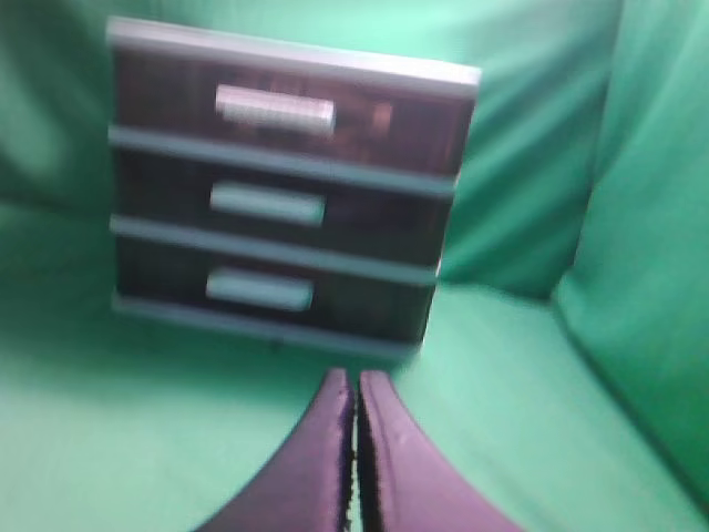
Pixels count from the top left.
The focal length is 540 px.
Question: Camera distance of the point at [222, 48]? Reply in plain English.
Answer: Along the camera's viewing axis, the point at [222, 48] is 46.6 cm out.

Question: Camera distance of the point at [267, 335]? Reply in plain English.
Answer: Along the camera's viewing axis, the point at [267, 335] is 55.8 cm out.

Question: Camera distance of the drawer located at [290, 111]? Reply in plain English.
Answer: Along the camera's viewing axis, the drawer located at [290, 111] is 47.7 cm out.

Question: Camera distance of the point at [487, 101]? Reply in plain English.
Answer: Along the camera's viewing axis, the point at [487, 101] is 69.8 cm out.

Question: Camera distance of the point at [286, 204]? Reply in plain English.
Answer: Along the camera's viewing axis, the point at [286, 204] is 50.6 cm out.

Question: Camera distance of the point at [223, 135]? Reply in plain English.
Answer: Along the camera's viewing axis, the point at [223, 135] is 48.8 cm out.

